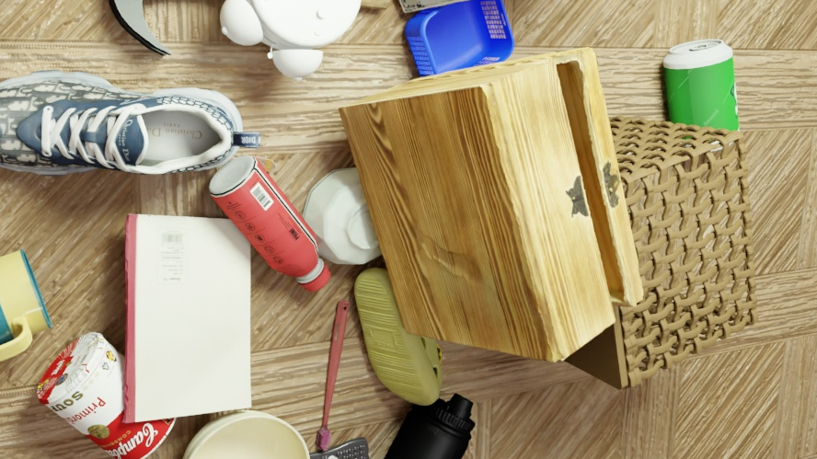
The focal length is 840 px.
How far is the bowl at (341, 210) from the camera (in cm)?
97.7
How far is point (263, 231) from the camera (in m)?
0.90
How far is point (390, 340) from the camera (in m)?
0.99
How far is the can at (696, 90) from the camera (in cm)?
115.4
